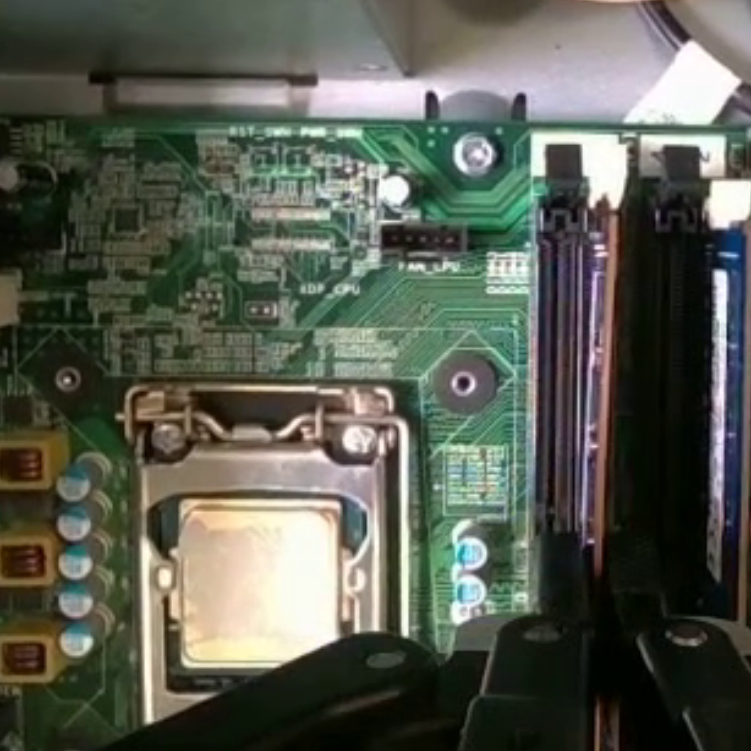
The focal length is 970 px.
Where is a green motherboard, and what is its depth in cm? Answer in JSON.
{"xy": [128, 409], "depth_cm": 17.8}
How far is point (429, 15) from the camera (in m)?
0.191
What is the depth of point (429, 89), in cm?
19.1
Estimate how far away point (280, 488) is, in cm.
18.1
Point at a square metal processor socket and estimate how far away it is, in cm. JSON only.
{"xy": [258, 561], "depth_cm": 18.1}
